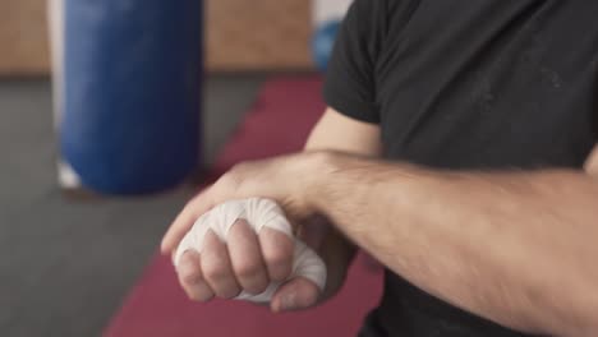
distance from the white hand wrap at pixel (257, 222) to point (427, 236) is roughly 13 cm
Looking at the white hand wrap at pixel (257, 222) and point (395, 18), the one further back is point (395, 18).
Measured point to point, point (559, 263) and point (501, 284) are 4 cm apart.
